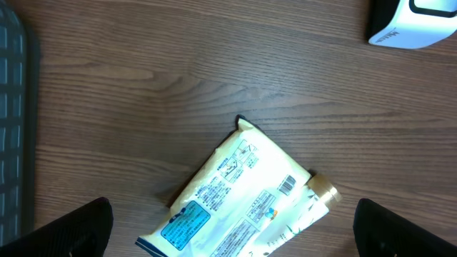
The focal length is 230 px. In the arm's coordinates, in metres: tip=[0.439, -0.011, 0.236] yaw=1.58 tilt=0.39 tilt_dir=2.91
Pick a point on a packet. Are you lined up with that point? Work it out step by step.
Packet: pixel (253, 199)
Going straight down, the gripper lands at: (212, 139)
Gap right in the image ≈ 0.053 m
Gap up in the image ≈ -0.076 m
Image right, in the arm's axes = (cos(yaw), sin(yaw)) = (cos(1.58), sin(1.58)) = (-0.009, 1.000)
Image up, in the arm's axes = (-sin(yaw), cos(yaw)) = (-1.000, -0.009)
Move = gap right × image right + gap up × image up = 0.053 × (-0.009, 1.000) + (-0.076) × (-1.000, -0.009) = (0.076, 0.054) m
Target = tip + move = (0.439, -0.011) + (0.076, 0.054) = (0.515, 0.043) m
Distance to move = √(0.076² + 0.054²) = 0.093 m
Lined up (within 0.02 m)? 0.093 ≥ 0.02, so no
